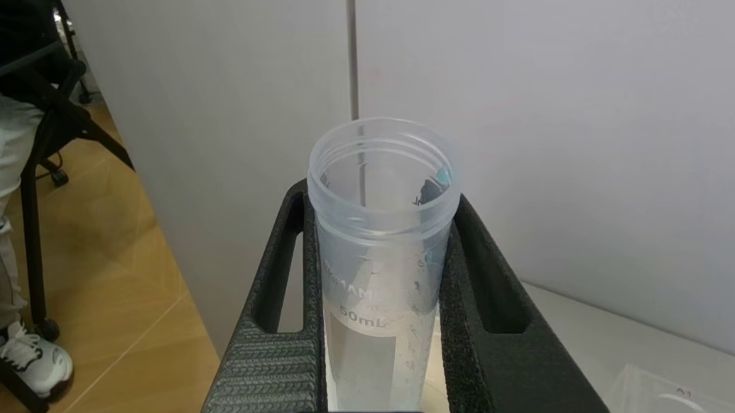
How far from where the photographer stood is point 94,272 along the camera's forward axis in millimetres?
1456

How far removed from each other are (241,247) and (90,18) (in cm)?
35.6

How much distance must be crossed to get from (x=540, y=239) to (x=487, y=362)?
0.992ft

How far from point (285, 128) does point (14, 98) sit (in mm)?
971

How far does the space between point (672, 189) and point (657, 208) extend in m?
0.02

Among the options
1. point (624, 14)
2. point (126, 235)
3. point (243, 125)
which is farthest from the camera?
point (126, 235)

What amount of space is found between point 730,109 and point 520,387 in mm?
251

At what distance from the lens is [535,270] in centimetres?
37.5

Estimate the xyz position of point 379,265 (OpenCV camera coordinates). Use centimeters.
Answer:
(0.3, 1.4, 10.5)

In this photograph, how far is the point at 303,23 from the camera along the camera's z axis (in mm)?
339

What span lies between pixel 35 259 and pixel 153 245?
384 millimetres

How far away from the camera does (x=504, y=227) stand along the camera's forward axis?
364 mm

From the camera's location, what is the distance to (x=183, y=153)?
1.979 feet

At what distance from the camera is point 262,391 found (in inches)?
2.67

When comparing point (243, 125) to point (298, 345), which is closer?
point (298, 345)

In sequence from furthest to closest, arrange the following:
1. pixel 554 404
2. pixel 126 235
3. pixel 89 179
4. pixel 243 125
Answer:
pixel 89 179 > pixel 126 235 > pixel 243 125 > pixel 554 404

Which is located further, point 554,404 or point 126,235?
point 126,235

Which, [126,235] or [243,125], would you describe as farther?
[126,235]

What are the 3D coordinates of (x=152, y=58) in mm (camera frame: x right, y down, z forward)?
(-243, -167, 498)

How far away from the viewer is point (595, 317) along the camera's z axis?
0.35 metres

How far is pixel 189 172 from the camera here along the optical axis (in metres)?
0.63

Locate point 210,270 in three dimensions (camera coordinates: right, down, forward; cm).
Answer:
(-27.9, 11.3, 79.5)

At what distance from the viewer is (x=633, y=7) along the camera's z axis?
0.777 ft
